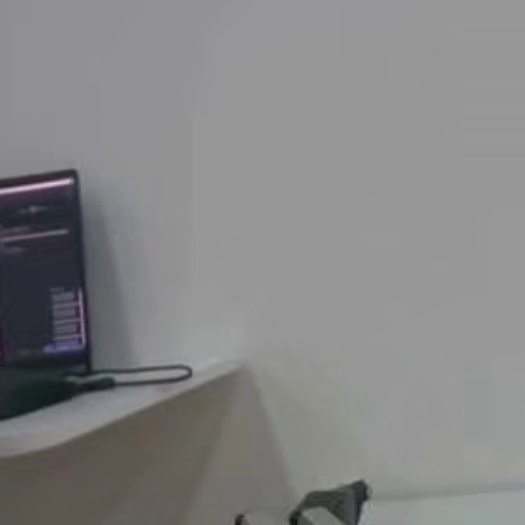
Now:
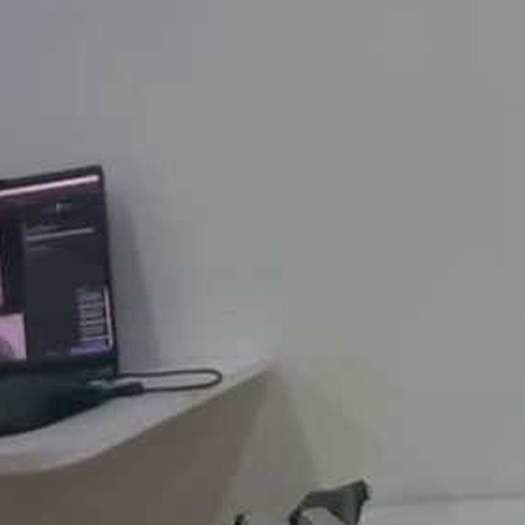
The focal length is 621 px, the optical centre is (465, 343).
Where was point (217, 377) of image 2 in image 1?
[188, 372]
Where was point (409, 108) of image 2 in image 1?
[380, 115]
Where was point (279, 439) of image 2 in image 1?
[251, 437]
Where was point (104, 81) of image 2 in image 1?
[81, 86]
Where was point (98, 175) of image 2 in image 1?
[73, 179]
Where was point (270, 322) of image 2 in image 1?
[243, 322]
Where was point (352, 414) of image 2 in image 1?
[323, 412]
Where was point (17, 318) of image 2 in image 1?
out of view
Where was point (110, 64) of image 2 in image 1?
[87, 69]
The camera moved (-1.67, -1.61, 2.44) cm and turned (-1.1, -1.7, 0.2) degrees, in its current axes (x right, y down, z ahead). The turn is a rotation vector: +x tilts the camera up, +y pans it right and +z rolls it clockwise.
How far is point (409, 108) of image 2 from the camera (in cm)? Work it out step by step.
Match in image 1: (380, 115)
Lens distortion: small
Without the rotation = (380, 115) rotated by (1.1, 1.7, -0.2) degrees = (397, 103)
Shift in x = 397 − 409 = -12 px
Pixels from centre = 397 − 465 = -68 px
Depth = (focal length × move right − pixels from centre × move ahead) / shift = (621 × (-1.67) − (-68) × 2.44) / (-12) = (-1037.07 − (-165.92)) / (-12) = -871.15 / (-12) = 72.6 cm
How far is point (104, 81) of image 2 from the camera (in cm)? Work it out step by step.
Match in image 1: (81, 86)
Lens distortion: too large to triangulate
Depth by eye ≈ 78.7 cm
